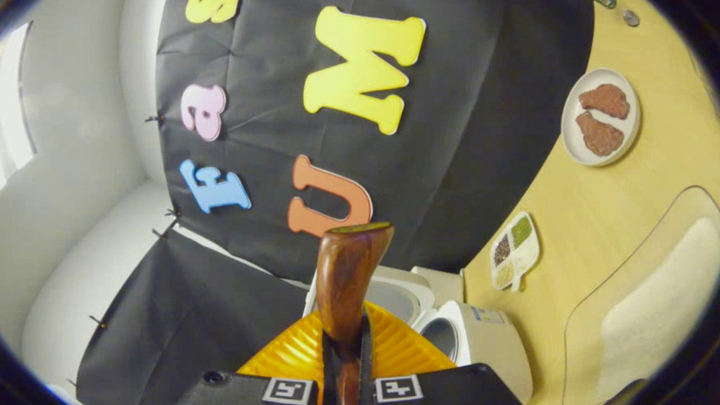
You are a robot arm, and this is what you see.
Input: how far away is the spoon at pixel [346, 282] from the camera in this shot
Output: 10.0 centimeters
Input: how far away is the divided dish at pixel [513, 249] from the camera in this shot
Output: 50.5 centimeters
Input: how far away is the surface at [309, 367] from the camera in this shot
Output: 7.8 centimeters
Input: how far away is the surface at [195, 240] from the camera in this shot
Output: 102.4 centimeters
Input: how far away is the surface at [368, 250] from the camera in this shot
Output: 10.1 centimeters
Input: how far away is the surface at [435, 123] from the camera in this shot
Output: 62.3 centimeters
